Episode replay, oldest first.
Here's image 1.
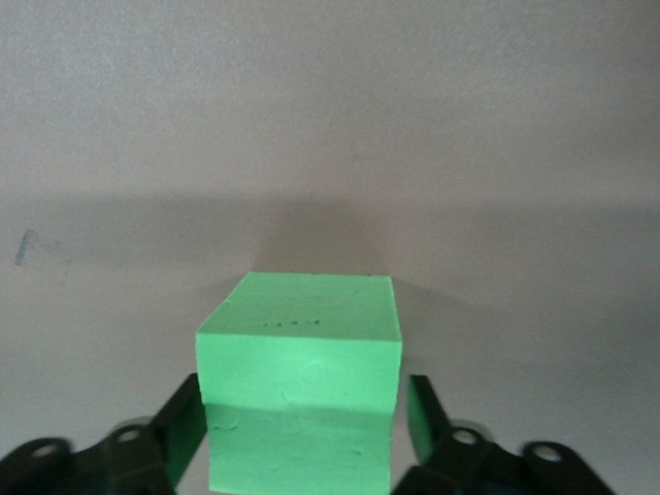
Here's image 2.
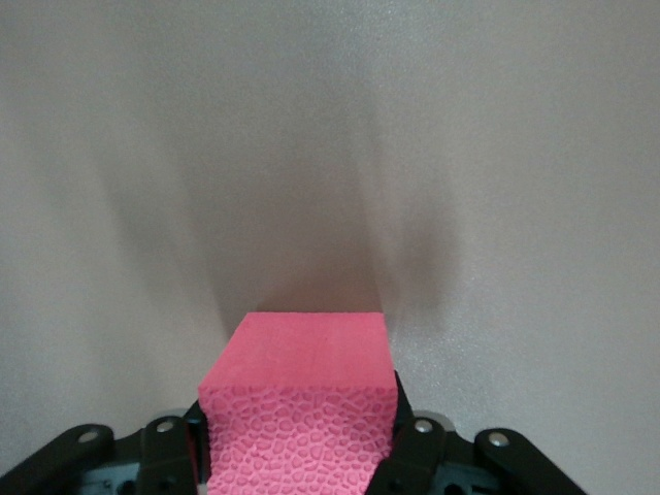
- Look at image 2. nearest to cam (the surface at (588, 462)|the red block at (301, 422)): red block at (301, 422)
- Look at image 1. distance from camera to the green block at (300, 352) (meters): 0.116
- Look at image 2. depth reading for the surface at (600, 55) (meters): 0.144
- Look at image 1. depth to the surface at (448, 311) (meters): 0.171
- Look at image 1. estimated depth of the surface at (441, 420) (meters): 0.120
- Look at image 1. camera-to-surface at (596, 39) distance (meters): 0.139
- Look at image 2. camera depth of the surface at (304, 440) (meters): 0.120
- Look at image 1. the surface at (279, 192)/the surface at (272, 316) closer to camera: surface at (272, 316)
